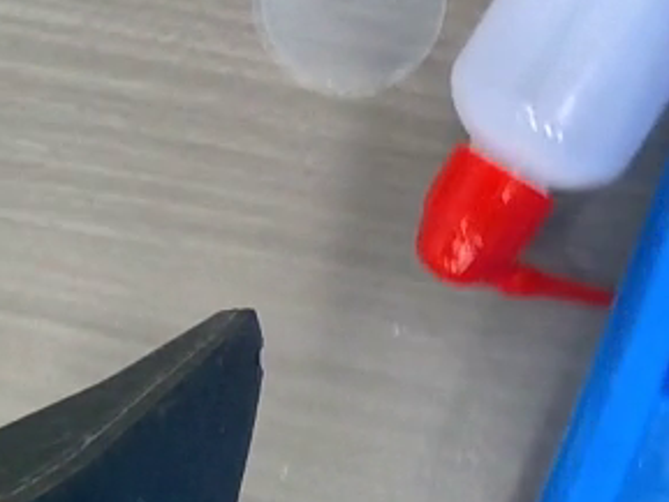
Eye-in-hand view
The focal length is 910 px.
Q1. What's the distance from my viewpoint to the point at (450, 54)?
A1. Looks like 0.295m.

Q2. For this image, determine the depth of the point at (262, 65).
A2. I'd say 0.309m.

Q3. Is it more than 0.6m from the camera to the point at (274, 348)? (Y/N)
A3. N

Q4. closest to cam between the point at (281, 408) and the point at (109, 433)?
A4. The point at (109, 433), by the look of it.

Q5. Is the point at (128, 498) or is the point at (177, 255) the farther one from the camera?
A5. The more distant is the point at (177, 255).

